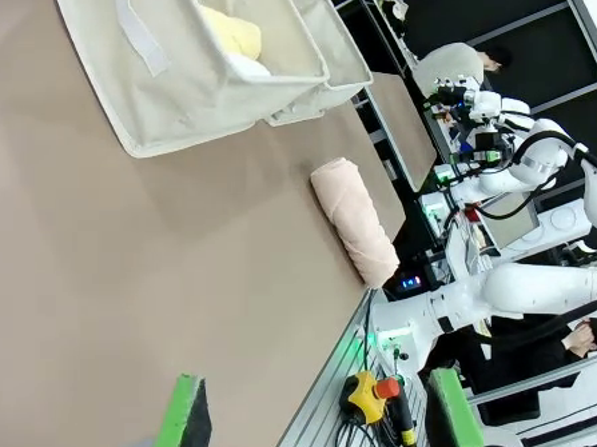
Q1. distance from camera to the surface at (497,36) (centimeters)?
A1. Roughly 423.1 cm

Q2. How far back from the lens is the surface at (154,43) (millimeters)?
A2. Roughly 390 mm

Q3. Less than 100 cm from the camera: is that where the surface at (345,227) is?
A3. Yes

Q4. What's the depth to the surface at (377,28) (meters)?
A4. Roughly 3.645 m

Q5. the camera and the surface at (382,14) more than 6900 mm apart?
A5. No

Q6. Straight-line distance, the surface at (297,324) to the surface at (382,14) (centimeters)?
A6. Roughly 371.9 cm

